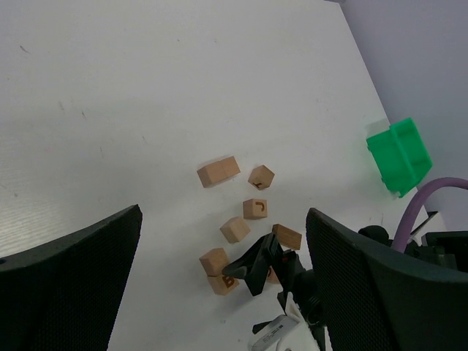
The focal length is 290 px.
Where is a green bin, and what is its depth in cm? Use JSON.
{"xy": [398, 150], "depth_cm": 68.5}
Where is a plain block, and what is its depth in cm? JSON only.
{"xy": [288, 238], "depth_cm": 51.2}
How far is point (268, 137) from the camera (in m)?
0.567
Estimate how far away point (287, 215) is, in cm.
54.2
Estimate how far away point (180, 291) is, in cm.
40.3
